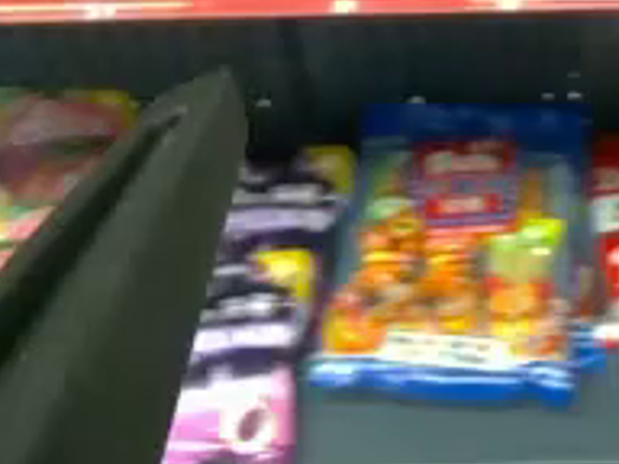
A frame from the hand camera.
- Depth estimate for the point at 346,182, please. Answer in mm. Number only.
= 761
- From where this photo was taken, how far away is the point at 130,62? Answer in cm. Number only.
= 81.8
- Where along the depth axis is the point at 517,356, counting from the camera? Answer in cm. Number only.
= 63.6
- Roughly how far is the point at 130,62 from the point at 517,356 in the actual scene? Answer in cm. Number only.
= 36.9
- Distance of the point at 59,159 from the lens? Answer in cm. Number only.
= 83.0
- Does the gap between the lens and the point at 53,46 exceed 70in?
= nope
